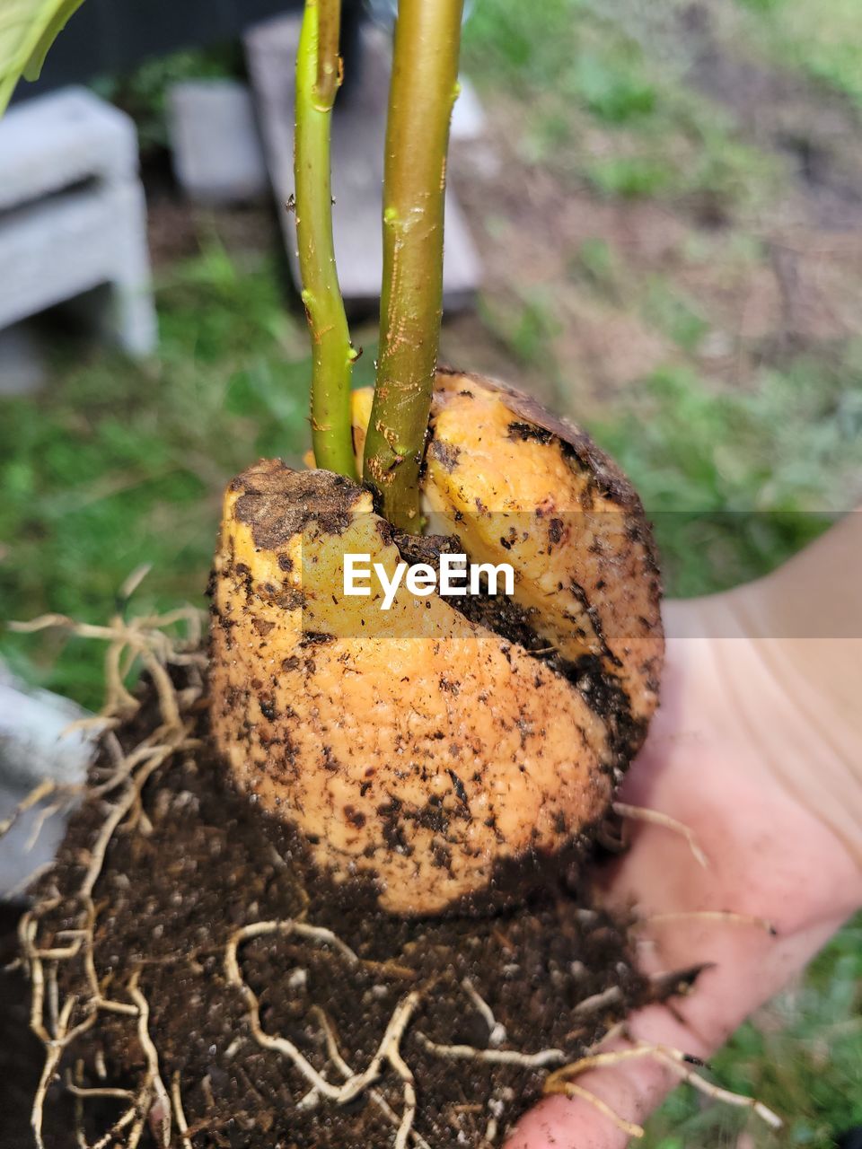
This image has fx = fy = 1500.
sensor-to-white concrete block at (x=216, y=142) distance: 246 cm
